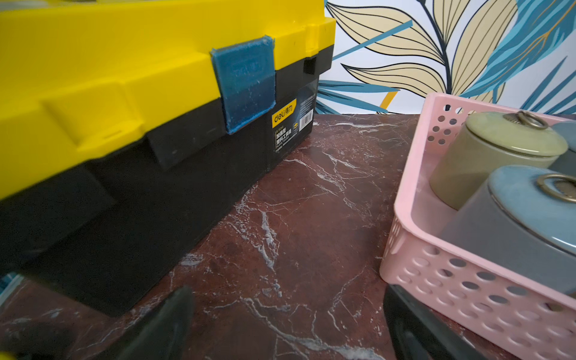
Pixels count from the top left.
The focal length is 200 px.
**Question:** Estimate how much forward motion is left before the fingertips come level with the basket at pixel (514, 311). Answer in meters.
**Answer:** 0.016

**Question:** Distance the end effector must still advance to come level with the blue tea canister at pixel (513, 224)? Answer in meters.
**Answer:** 0.045

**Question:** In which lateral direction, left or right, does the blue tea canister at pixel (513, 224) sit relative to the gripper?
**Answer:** right

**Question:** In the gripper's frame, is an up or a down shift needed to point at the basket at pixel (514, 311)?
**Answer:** down

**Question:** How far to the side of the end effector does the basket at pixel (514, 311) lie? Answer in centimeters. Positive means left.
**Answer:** -14.5

